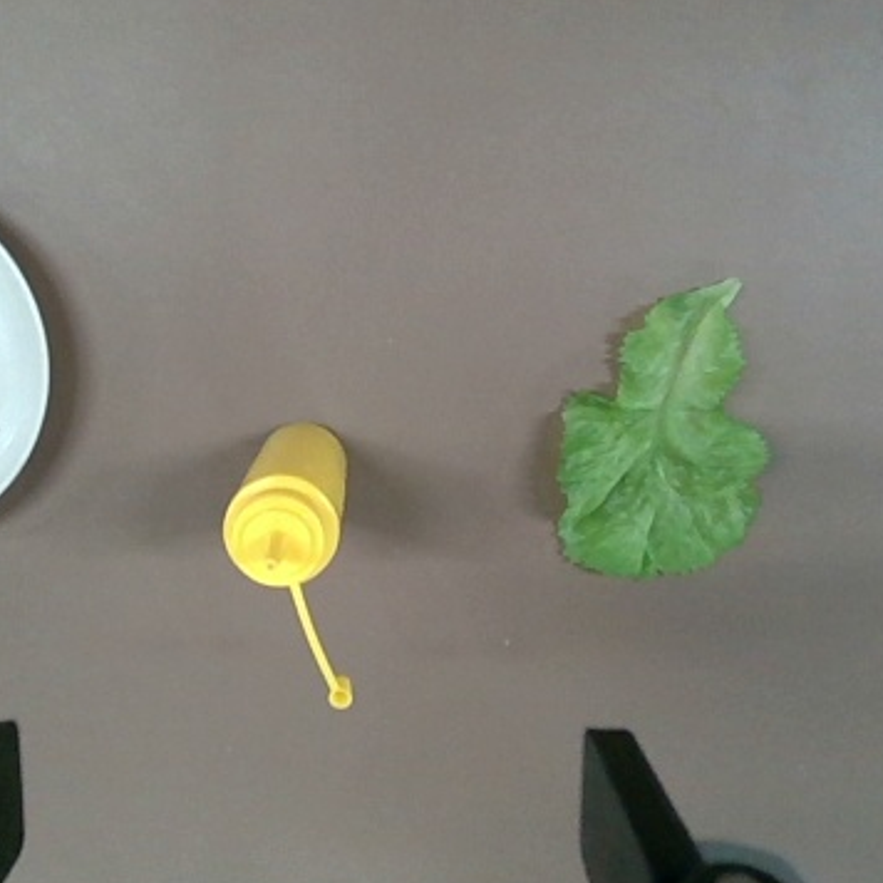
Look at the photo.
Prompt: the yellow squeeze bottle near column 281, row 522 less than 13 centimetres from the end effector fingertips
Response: No

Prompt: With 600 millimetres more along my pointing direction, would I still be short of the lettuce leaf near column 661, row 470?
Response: No

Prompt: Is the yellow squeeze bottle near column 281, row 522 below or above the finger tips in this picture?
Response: The yellow squeeze bottle near column 281, row 522 appears above the finger tips in the picture.

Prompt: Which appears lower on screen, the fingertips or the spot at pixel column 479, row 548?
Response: In the 2D image, the fingertips appear lower than the spot at pixel column 479, row 548.

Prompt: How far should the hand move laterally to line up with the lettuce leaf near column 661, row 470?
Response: About 17.0 centimetres right, I think.

